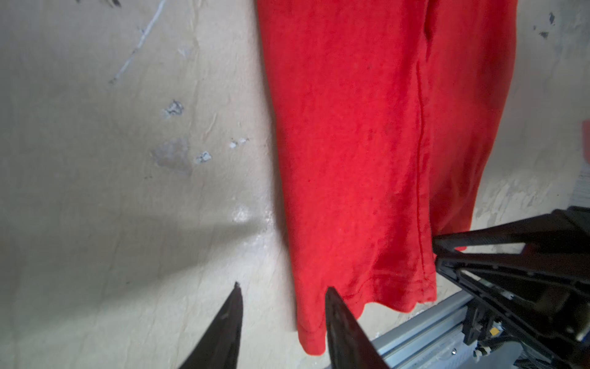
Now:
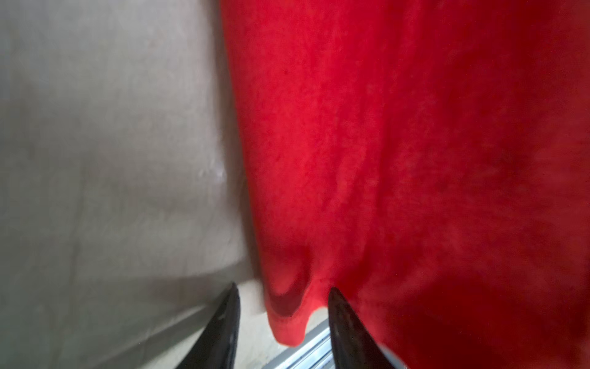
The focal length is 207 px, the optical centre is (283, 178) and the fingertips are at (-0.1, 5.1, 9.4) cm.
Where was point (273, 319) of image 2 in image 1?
[301, 334]
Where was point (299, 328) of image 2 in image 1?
[321, 338]
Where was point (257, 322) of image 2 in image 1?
[290, 339]
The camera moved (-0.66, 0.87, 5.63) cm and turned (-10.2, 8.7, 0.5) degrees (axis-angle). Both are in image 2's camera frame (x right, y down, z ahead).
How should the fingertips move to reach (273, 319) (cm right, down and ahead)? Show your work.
In image 1: (301, 334)
Lens distortion: small, but non-square pixels can throw off triangulation
Depth ≈ 10.2 cm
Right of the camera ≈ -0.5 cm
Down from the camera ≈ 6.5 cm
Offset = (right, down, depth) - fingertips = (-0.5, 6.5, 10.2) - (-0.1, 5.1, 9.4) = (-0.4, 1.4, 0.8) cm
If I closed now, would that point be between the fingertips? maybe
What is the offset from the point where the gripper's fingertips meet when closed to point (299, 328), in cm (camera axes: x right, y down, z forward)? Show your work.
In image 1: (321, 338)
Lens distortion: small, but non-square pixels can throw off triangulation
Depth ≈ 10.8 cm
Right of the camera ≈ 0.8 cm
Down from the camera ≈ 7.4 cm
Offset = (right, down, depth) - fingertips = (0.8, 7.4, 10.8) - (-0.1, 5.1, 9.4) = (0.9, 2.3, 1.4) cm
If I closed now, would that point be between the fingertips? no
